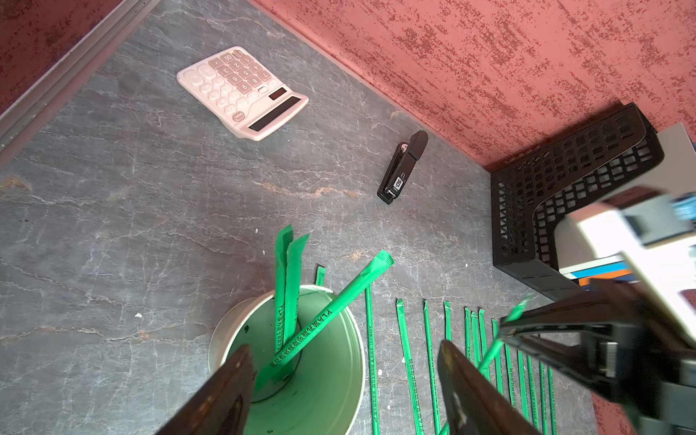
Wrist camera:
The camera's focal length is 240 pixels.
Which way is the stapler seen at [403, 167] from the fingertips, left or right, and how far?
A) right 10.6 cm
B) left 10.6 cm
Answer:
A
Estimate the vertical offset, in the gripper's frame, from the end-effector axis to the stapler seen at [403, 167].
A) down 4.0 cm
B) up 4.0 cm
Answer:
A
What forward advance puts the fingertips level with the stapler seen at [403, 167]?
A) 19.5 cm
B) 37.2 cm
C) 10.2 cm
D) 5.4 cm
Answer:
B
